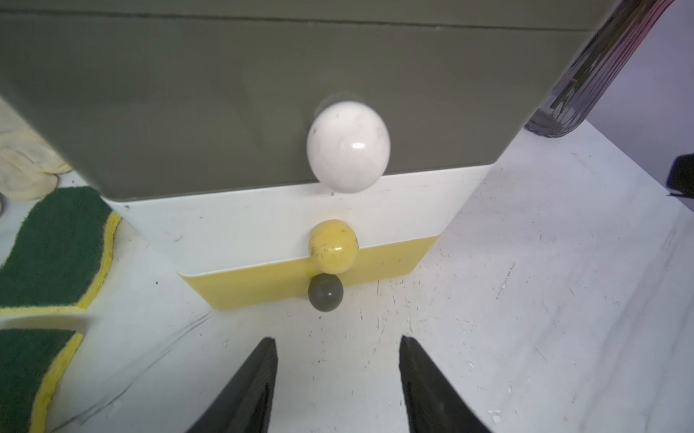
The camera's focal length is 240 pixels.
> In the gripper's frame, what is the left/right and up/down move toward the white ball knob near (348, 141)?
The gripper should go 2 mm to the right and 72 mm up.
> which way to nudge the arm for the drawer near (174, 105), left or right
It's left for the drawer near (174, 105).
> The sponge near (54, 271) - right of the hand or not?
Nope.
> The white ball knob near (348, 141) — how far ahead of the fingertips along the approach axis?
Roughly 14 mm ahead of the tips.
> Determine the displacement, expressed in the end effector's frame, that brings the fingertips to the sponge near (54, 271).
Using the gripper's own axes, the move from the fingertips to the sponge near (54, 271) is 235 mm to the left, 42 mm down and 95 mm forward.
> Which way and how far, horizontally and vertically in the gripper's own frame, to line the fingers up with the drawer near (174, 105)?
The in-plane displacement from the gripper axis to the drawer near (174, 105) amounts to 51 mm to the left and 82 mm up.
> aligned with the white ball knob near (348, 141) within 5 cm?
Nope.
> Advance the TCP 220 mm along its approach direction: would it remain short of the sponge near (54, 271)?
Nope.
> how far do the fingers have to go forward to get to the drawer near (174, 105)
Still 18 mm.
